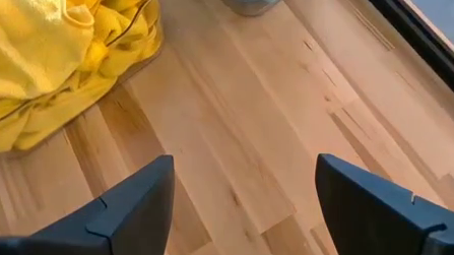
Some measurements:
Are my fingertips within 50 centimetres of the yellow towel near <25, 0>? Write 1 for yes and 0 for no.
1
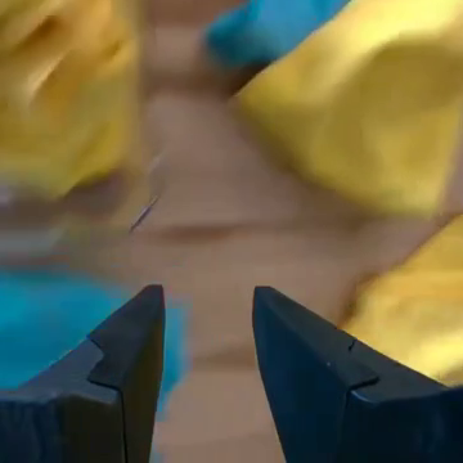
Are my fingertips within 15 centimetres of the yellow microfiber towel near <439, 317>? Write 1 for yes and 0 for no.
0
